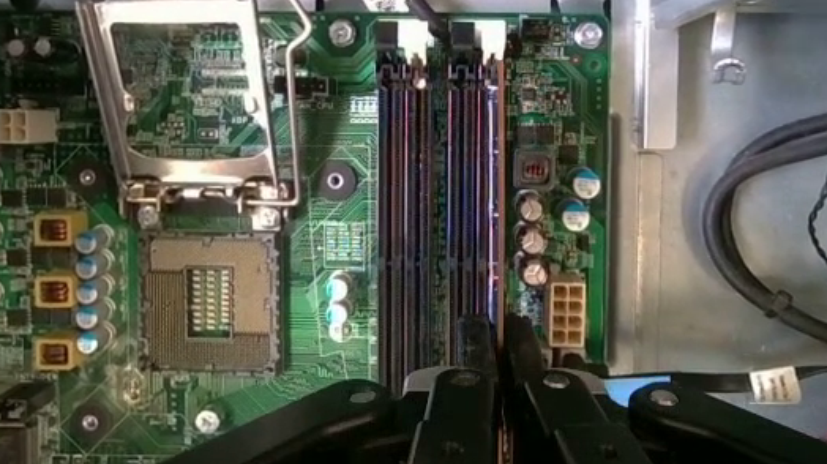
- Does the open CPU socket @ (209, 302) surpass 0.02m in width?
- Yes.
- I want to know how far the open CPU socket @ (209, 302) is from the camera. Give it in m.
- 0.19m.
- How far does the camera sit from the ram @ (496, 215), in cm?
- 18cm.
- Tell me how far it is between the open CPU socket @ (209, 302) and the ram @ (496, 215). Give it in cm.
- 9cm.
